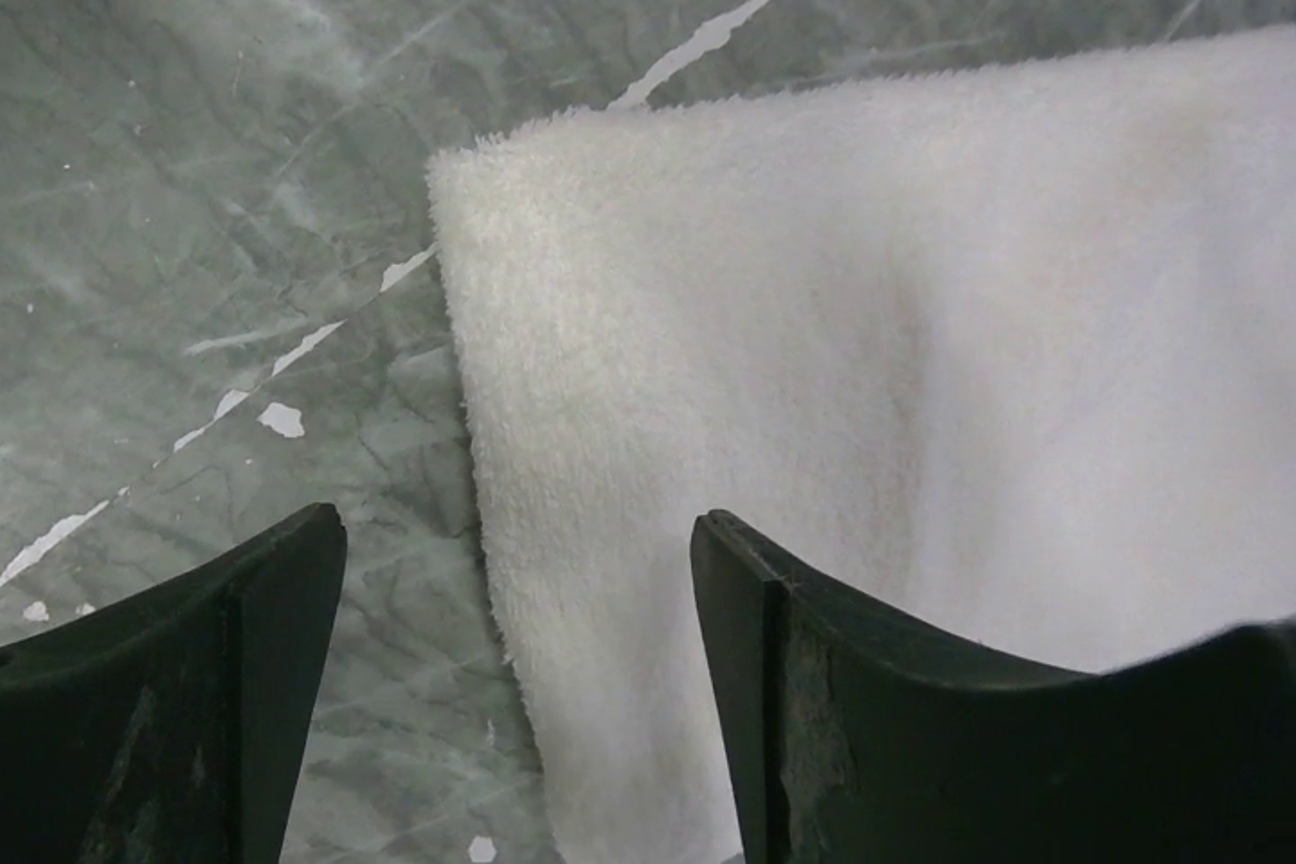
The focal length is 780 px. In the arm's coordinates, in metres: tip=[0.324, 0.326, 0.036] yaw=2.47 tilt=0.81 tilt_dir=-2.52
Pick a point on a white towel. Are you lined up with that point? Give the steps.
White towel: pixel (884, 314)
Going straight down, the gripper lands at: (489, 500)
Gap right in the picture ≈ 0.102 m
Gap up in the picture ≈ 0.042 m
Picture right, in the arm's axes = (cos(yaw), sin(yaw)) = (cos(2.47), sin(2.47)) = (-0.783, 0.622)
Picture up, in the arm's axes = (-sin(yaw), cos(yaw)) = (-0.622, -0.783)
Move = gap right × picture right + gap up × picture up = 0.102 × (-0.783, 0.622) + 0.042 × (-0.622, -0.783) = (-0.106, 0.031) m
New position = tip + move = (0.324, 0.326) + (-0.106, 0.031) = (0.218, 0.357) m
Length of the move = √((-0.106)² + 0.031²) = 0.110 m
Lined up (within 0.02 m)? 0.110 ≥ 0.02, so no
